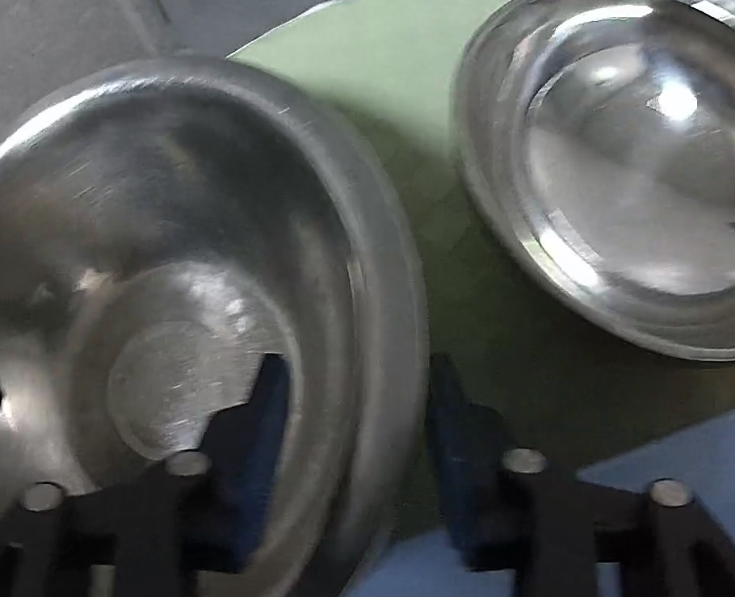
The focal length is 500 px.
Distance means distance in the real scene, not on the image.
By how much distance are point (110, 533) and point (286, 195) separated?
0.368 ft

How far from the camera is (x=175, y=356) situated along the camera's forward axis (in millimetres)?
183

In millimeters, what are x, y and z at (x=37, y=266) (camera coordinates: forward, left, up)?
(175, 137, 9)

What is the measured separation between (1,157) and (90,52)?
1439mm

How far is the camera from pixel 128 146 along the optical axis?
6.55 inches

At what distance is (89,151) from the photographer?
16.6cm

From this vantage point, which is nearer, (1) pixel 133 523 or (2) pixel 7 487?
(1) pixel 133 523

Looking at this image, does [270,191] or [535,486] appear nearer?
[535,486]

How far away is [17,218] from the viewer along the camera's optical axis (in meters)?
0.165

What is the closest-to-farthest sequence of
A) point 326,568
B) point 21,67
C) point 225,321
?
point 326,568 → point 225,321 → point 21,67

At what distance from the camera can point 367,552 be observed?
0.090m

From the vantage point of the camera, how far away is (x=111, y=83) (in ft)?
0.499

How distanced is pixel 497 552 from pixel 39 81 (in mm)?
1564

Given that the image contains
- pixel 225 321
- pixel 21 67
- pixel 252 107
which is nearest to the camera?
pixel 252 107

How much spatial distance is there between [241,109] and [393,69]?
0.418 ft

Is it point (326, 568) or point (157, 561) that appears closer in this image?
point (157, 561)

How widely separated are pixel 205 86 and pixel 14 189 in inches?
3.69

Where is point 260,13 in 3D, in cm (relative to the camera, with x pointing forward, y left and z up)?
(106.2, 26.2, 69.4)

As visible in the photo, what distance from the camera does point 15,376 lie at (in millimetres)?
169

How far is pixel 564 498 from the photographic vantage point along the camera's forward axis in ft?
0.238

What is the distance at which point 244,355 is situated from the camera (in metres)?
0.178

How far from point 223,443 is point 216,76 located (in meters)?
0.117

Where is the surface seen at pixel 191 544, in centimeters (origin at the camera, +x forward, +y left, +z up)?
(7.0, 2.8, -4.0)
